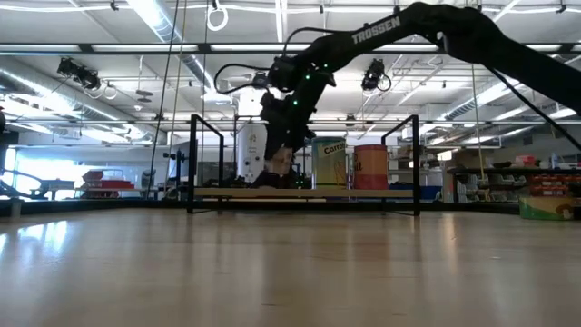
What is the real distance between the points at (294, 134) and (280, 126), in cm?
13.3
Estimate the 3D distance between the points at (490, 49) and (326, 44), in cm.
28.0
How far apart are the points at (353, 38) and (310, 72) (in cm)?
10.6
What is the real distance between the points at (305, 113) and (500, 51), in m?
0.346
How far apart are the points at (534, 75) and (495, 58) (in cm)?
5.8
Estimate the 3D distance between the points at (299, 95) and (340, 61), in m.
0.112
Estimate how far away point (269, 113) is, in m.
0.574
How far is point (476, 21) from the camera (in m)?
0.469
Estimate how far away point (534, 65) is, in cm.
43.2
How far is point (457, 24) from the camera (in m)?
0.470
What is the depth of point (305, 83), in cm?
61.8
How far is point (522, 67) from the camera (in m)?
0.439
